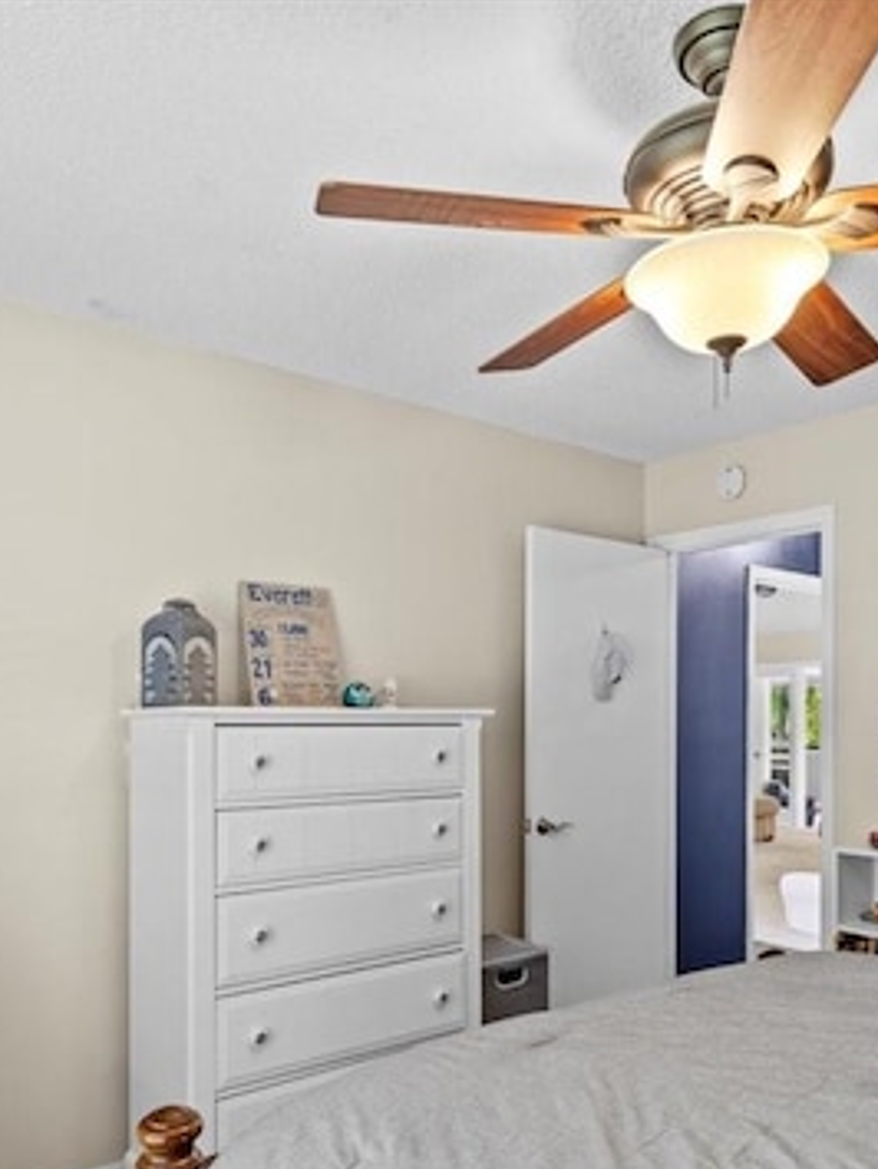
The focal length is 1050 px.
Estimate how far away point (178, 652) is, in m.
2.838
